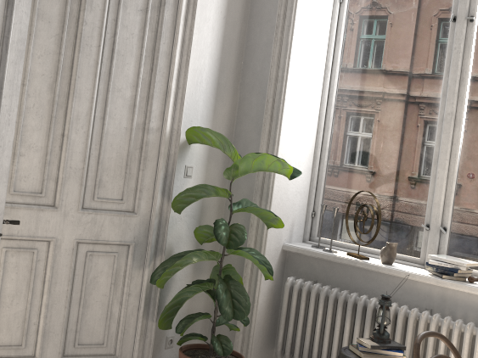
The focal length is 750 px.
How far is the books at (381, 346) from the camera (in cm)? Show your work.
Edge pixels: (356, 342), (405, 347)
True size ~ 26.5 cm
Apparent size = sqrt((405 - 356)**2 + (347 - 342)**2) = 49 px
Depth = focal length * true size / apparent size = 750 * 26.5 / 49 = 405.6 cm
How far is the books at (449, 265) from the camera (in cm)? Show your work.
Edge pixels: (426, 261), (472, 269)
True size ~ 27.1 cm
Apparent size = sqrt((472 - 426)**2 + (269 - 261)**2) = 47 px
Depth = focal length * true size / apparent size = 750 * 27.1 / 47 = 432.4 cm
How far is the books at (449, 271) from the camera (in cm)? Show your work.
Edge pixels: (425, 268), (471, 274)
True size ~ 27.3 cm
Apparent size = sqrt((471 - 425)**2 + (274 - 268)**2) = 46 px
Depth = focal length * true size / apparent size = 750 * 27.3 / 46 = 445.1 cm
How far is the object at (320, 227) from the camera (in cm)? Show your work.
Edge pixels: (321, 204), (317, 248)
True size ~ 29.0 cm
Apparent size = sqrt((321 - 317)**2 + (248 - 204)**2) = 44 px
Depth = focal length * true size / apparent size = 750 * 29.0 / 44 = 494.3 cm
